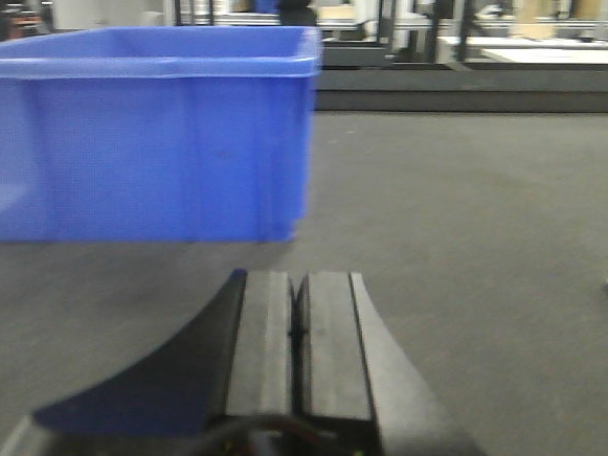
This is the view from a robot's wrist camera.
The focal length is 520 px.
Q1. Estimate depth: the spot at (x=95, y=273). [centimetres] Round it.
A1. About 43 cm

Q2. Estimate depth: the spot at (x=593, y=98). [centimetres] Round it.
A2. About 104 cm

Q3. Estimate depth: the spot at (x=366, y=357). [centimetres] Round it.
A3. About 9 cm

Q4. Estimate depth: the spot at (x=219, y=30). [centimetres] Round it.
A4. About 75 cm

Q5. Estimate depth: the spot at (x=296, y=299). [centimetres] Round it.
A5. About 11 cm

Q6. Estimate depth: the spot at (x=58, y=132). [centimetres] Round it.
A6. About 42 cm

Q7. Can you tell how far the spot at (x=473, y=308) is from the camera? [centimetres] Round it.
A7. About 40 cm

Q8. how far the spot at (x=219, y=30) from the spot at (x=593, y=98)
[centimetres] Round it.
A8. About 76 cm

